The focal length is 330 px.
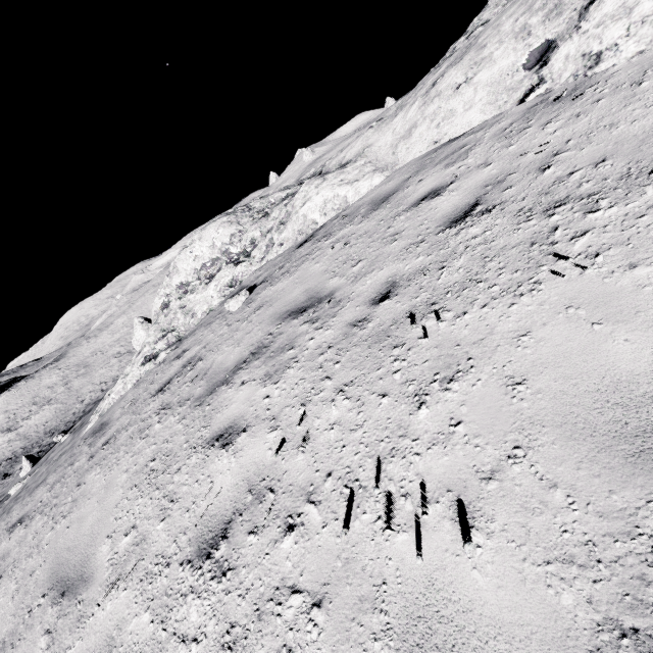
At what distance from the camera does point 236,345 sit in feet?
17.2

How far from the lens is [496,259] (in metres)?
2.92

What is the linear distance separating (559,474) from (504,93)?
6121 millimetres

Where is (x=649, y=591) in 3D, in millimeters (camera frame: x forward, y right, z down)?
(1273, 1260, 1033)

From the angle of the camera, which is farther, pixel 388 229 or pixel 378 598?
pixel 388 229

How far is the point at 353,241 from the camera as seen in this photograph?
206 inches

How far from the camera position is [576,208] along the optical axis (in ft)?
9.03

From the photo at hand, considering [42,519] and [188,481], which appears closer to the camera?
[188,481]

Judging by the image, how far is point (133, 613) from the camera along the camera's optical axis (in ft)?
9.20

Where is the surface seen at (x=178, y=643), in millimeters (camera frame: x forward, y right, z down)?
(2369, -1077, 2299)

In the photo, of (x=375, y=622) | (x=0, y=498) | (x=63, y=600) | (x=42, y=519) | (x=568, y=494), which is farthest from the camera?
(x=0, y=498)

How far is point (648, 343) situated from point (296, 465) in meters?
2.46

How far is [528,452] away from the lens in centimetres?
180

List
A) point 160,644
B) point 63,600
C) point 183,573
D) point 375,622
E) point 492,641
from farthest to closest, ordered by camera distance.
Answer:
point 63,600 > point 183,573 > point 160,644 > point 375,622 > point 492,641

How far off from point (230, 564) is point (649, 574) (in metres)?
2.51

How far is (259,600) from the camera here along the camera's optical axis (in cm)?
220

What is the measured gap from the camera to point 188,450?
3.90m

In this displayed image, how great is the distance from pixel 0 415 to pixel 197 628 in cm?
7987

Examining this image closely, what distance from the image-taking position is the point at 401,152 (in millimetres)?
6789

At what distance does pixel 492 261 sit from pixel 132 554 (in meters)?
4.52

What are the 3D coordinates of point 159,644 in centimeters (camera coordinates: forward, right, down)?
(246, -125, 239)

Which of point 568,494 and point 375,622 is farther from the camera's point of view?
point 375,622

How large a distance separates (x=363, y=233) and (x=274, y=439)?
3490 mm
